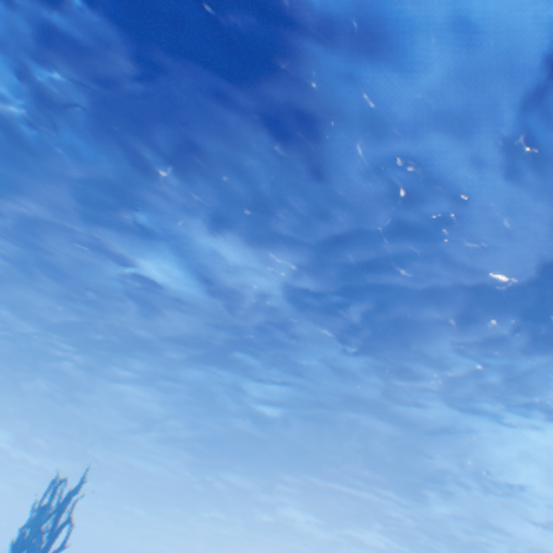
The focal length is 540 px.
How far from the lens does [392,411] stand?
17218mm

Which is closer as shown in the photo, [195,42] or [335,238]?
[195,42]

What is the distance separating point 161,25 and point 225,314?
8.43 meters

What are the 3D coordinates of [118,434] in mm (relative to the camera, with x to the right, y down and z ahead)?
(-7584, 7737, 28981)

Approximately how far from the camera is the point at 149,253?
1354cm

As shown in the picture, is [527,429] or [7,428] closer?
[527,429]

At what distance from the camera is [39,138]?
36.5 ft

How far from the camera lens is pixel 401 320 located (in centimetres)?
1269

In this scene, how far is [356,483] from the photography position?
82.2ft

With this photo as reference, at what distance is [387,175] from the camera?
354 inches

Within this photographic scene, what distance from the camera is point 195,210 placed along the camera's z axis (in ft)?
37.8

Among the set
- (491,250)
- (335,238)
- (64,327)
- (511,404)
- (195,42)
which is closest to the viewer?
(195,42)

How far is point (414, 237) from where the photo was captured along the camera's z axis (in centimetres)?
1008

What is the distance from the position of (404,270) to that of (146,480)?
3055 centimetres

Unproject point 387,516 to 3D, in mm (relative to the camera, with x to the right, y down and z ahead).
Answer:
(6034, 12515, 28635)

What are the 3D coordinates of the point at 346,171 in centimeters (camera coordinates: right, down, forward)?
(126, -186, 924)

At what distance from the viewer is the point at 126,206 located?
40.0 feet

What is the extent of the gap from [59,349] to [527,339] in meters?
16.2

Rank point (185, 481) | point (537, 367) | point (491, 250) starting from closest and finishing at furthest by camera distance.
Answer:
point (491, 250) → point (537, 367) → point (185, 481)

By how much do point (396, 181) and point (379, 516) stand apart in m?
24.9

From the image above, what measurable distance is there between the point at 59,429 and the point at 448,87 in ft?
97.4

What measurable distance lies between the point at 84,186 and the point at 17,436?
93.0 ft

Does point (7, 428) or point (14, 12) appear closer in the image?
point (14, 12)
